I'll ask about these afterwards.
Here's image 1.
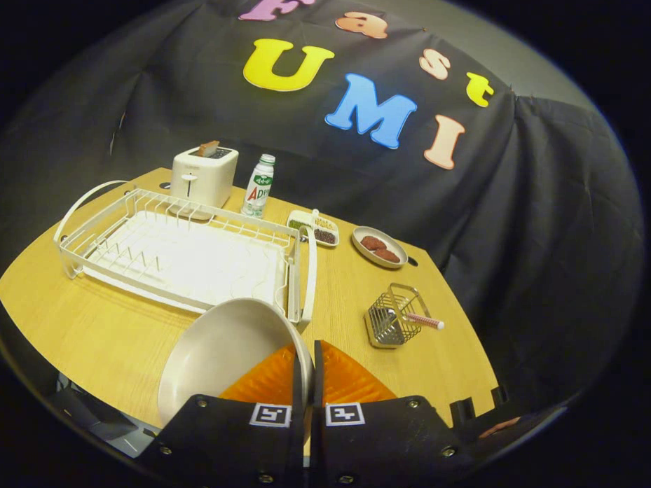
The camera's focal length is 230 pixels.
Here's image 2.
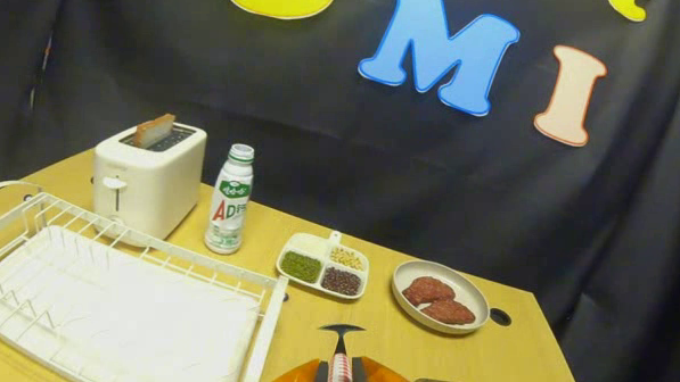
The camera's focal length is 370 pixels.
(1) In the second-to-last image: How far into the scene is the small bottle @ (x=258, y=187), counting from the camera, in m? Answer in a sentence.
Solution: I'd say 0.519 m.
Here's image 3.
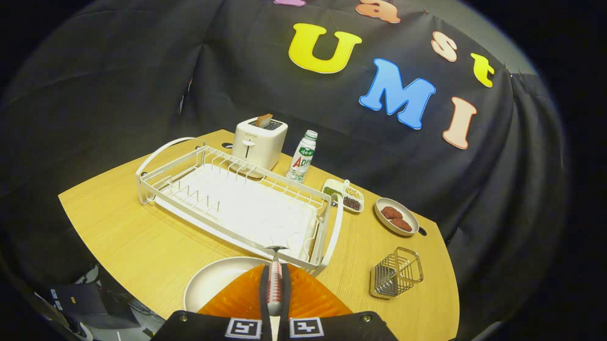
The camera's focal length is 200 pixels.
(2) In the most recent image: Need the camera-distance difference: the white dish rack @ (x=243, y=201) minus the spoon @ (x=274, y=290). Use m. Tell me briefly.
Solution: 0.367 m, approximately.
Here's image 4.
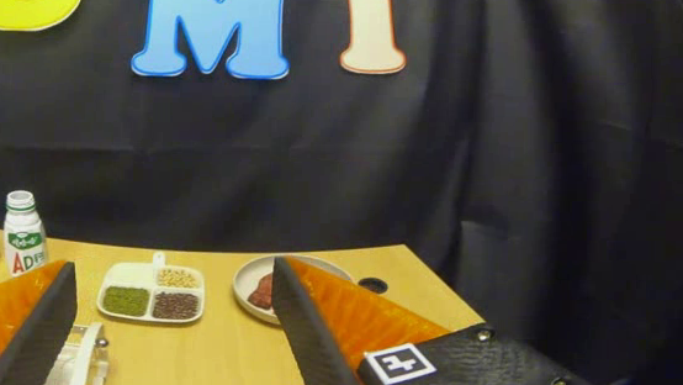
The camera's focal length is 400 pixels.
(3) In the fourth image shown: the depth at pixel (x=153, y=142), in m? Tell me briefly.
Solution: Estimated at 0.755 m.
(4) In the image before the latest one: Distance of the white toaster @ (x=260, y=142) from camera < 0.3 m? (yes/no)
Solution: no
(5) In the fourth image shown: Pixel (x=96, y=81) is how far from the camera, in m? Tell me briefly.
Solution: Around 0.657 m.
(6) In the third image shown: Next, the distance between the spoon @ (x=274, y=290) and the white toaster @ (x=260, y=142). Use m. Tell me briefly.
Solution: Just about 0.482 m.
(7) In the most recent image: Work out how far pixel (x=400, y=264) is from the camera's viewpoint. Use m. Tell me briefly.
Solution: Close to 0.784 m.
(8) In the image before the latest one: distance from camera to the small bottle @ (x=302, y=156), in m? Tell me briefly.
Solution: Roughly 0.601 m.
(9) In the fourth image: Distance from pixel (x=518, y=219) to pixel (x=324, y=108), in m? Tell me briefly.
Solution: Looks like 0.594 m.
